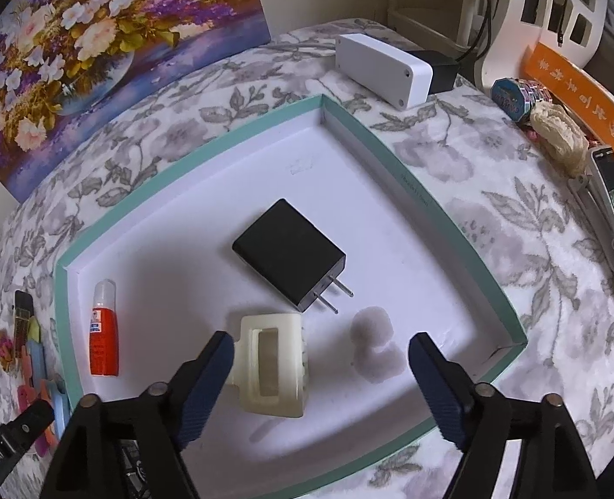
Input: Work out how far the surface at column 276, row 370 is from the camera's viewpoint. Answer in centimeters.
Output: Around 12.2 cm
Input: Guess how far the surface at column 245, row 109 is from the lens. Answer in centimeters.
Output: Around 24.9 cm
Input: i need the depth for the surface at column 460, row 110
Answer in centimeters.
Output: Around 21.7 cm
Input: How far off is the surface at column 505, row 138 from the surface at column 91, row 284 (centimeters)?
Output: Around 42.1 cm
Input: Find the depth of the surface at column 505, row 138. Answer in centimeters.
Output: Around 19.7 cm
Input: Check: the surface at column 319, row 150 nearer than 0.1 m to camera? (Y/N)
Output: N
